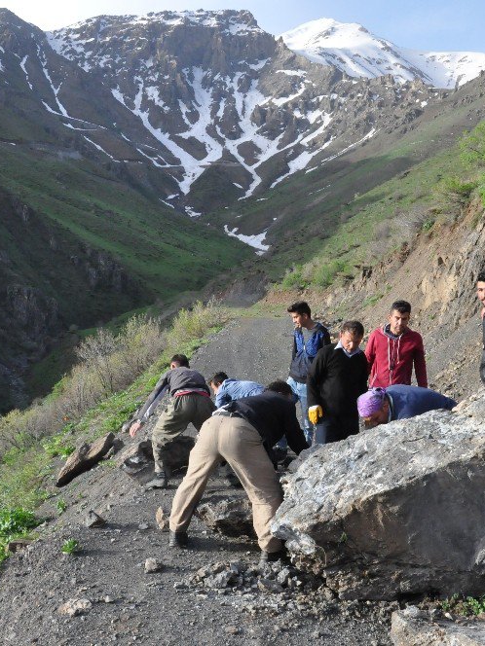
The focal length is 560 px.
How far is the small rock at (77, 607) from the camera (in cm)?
431.2
